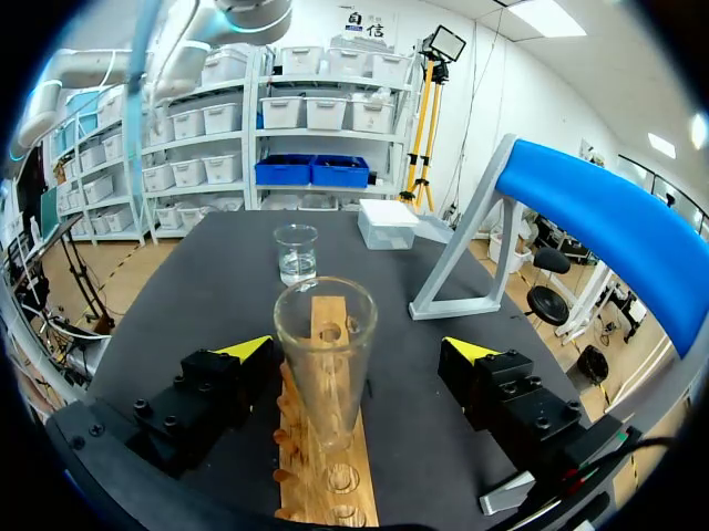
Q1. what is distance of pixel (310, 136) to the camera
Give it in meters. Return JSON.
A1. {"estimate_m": 1.93}

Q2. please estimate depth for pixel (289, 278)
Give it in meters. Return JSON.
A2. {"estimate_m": 0.35}

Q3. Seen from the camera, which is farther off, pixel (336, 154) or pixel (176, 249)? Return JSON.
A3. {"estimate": "pixel (336, 154)"}

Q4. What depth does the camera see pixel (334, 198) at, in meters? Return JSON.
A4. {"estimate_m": 2.06}

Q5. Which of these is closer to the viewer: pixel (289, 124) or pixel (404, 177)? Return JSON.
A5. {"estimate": "pixel (289, 124)"}

